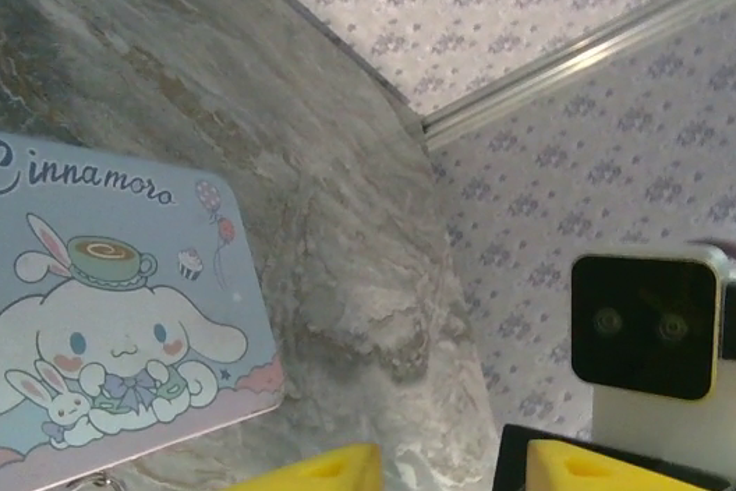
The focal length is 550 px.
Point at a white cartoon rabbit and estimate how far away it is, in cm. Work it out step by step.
Location: (120, 338)
Edge pixels: (3, 312), (215, 377)
Size in pixels = sqrt((215 - 3)^2 + (377 - 312)^2) = 222 px
True size: about 8.6 cm
Distance = focal length * true size / size in pixels = 550 * 8.6 / 222 = 21.3 cm
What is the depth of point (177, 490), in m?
0.293
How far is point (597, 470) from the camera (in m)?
0.078
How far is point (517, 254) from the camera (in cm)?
83.3
